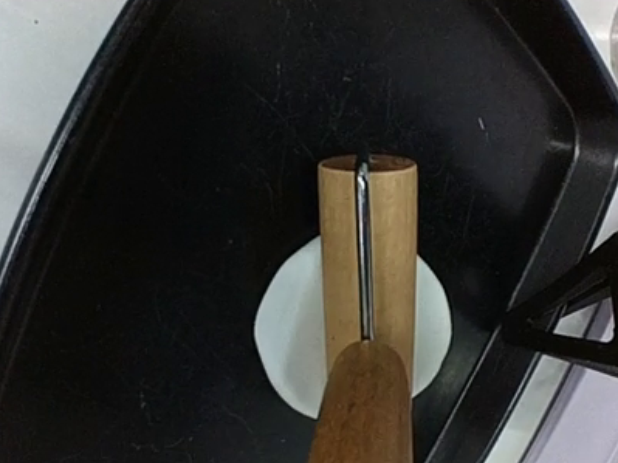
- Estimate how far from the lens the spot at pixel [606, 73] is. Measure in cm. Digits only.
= 22.9
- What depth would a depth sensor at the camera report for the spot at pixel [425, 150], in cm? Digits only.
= 20.4
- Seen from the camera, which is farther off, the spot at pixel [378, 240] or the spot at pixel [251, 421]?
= spot at pixel [251, 421]
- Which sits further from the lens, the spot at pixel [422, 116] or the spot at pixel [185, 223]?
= spot at pixel [422, 116]
